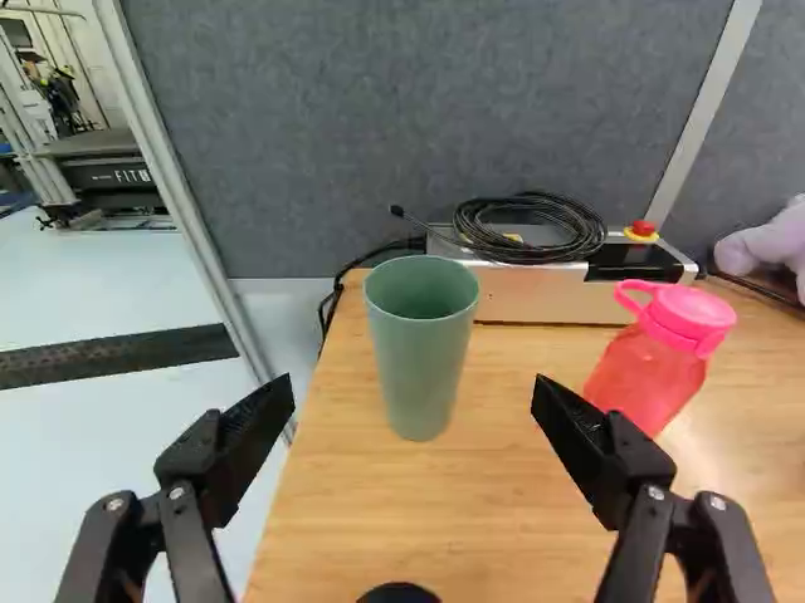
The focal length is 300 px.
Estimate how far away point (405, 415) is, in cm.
27.0
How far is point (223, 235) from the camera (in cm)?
56.2
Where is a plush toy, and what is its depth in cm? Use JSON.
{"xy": [752, 245], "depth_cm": 51.8}
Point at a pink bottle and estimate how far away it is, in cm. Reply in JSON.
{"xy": [649, 371], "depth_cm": 21.4}
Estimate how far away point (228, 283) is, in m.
0.62
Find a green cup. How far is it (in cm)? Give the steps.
Location: (420, 298)
Endpoints: (390, 423), (429, 256)
Size in the image = √((429 − 390)² + (423 − 256)²) = 171 px
Physical size ≈ 16.2 cm
Distance from the camera = focal length × physical size ÷ size in the image = 300 × 16.2 ÷ 171 = 28.4 cm
